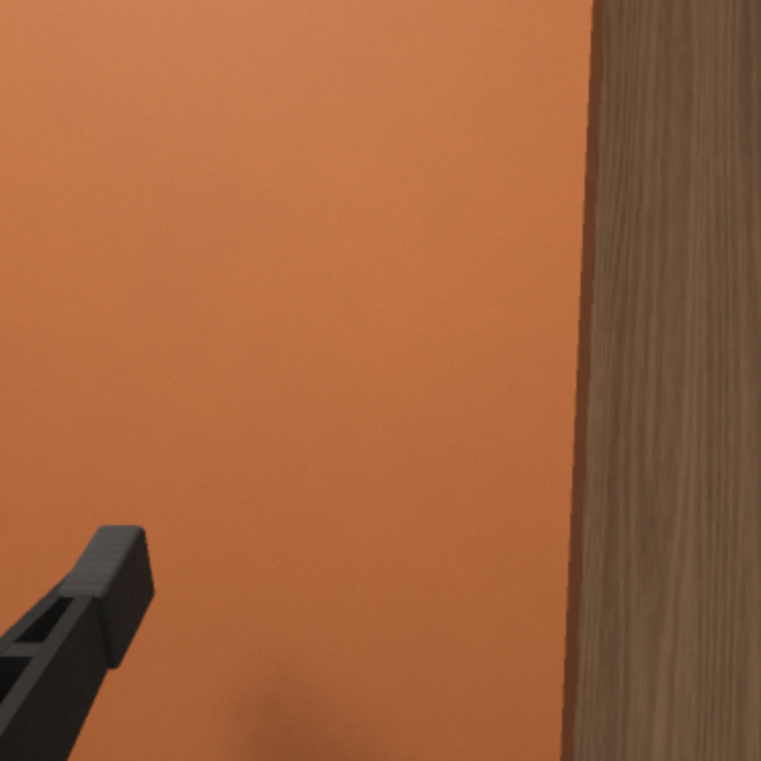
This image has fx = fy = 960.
Input: Which way is the spot at pixel (64, 431), left or right of the gripper jaws?
Output: left
Input: Estimate the distance between the fingertips and the spot at pixel (587, 318). (in inches) Round it. Digits only.
Output: 2
